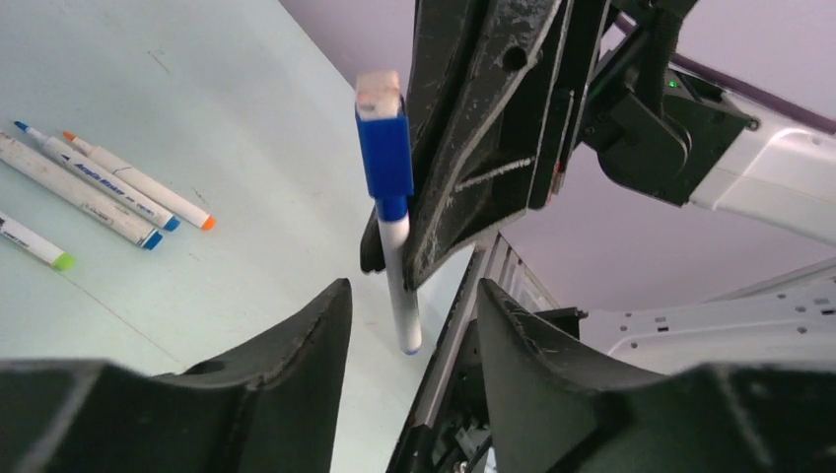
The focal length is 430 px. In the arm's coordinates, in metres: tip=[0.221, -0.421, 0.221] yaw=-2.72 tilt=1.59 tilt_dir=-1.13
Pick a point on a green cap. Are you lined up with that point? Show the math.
Green cap: pixel (62, 263)
Going straight down, the gripper lands at: (185, 426)
Offset right in the picture ≈ -0.102 m
Offset up in the picture ≈ 0.071 m
Picture right, in the arm's axes = (cos(yaw), sin(yaw)) = (cos(-2.72), sin(-2.72)) = (-0.912, -0.409)
Picture up, in the arm's axes = (-sin(yaw), cos(yaw)) = (0.409, -0.912)
Move = offset right * picture right + offset up * picture up = -0.102 * (-0.912, -0.409) + 0.071 * (0.409, -0.912) = (0.122, -0.023) m
New position = tip + move = (0.221, -0.421) + (0.122, -0.023) = (0.343, -0.444) m
Length of the move = sqrt(0.122^2 + (-0.023)^2) = 0.124 m
Lined up (within 0.02 m)? 0.124 >= 0.02, so no
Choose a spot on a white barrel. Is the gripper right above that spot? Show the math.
White barrel: pixel (19, 155)
Going straight down, the gripper lands at: (185, 426)
Offset right in the picture ≈ -0.151 m
Offset up in the picture ≈ 0.125 m
Picture right, in the arm's axes = (cos(yaw), sin(yaw)) = (cos(-2.72), sin(-2.72)) = (-0.912, -0.409)
Picture up, in the arm's axes = (-sin(yaw), cos(yaw)) = (0.409, -0.912)
Move = offset right * picture right + offset up * picture up = -0.151 * (-0.912, -0.409) + 0.125 * (0.409, -0.912) = (0.189, -0.052) m
New position = tip + move = (0.221, -0.421) + (0.189, -0.052) = (0.410, -0.473) m
Length of the move = sqrt(0.189^2 + (-0.052)^2) = 0.196 m
Lined up (within 0.02 m)? 0.196 >= 0.02, so no
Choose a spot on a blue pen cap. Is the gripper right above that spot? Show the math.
Blue pen cap: pixel (384, 133)
Going straight down, the gripper lands at: (185, 426)
Offset right in the picture ≈ -0.050 m, after correcting for the viewing angle (in raw pixels, the point is right of the landing spot)
Offset up in the picture ≈ -0.001 m
Picture right, in the arm's axes = (cos(yaw), sin(yaw)) = (cos(-2.72), sin(-2.72)) = (-0.912, -0.409)
Picture up, in the arm's axes = (-sin(yaw), cos(yaw)) = (0.409, -0.912)
Move = offset right * picture right + offset up * picture up = -0.050 * (-0.912, -0.409) + (-0.001) * (0.409, -0.912) = (0.045, 0.021) m
New position = tip + move = (0.221, -0.421) + (0.045, 0.021) = (0.266, -0.400) m
Length of the move = sqrt(0.045^2 + 0.021^2) = 0.050 m
Lined up (within 0.02 m)? 0.050 >= 0.02, so no
